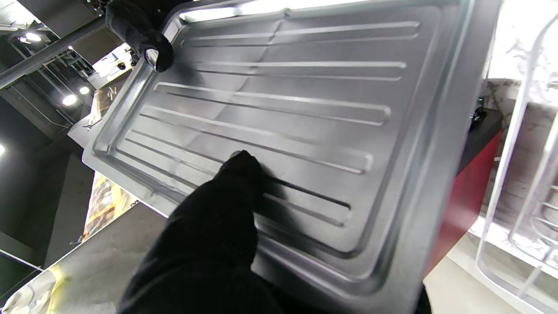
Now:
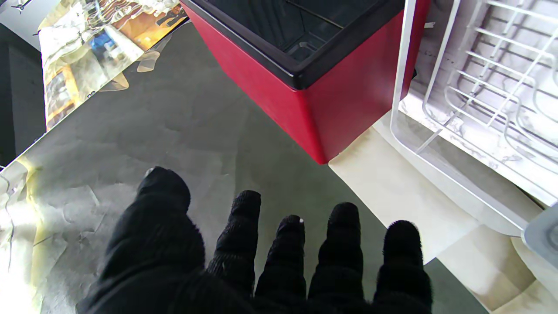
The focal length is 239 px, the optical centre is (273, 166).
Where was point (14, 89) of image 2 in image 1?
[64, 190]
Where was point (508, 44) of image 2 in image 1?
out of view
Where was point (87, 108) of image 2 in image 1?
[127, 216]
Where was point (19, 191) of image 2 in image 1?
[42, 305]
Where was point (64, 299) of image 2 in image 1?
out of view
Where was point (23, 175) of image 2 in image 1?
[51, 285]
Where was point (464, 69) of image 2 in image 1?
[547, 200]
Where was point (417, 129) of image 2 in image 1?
[487, 247]
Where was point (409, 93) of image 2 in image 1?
[477, 215]
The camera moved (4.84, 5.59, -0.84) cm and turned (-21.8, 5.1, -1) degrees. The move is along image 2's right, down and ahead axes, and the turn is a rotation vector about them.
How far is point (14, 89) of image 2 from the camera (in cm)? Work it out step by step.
Match in image 1: (64, 190)
Lens distortion: too large to triangulate
Estimated depth: about 336.1 cm
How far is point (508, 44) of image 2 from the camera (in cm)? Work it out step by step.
Match in image 1: out of view, so can't triangulate
Estimated depth: about 23.0 cm
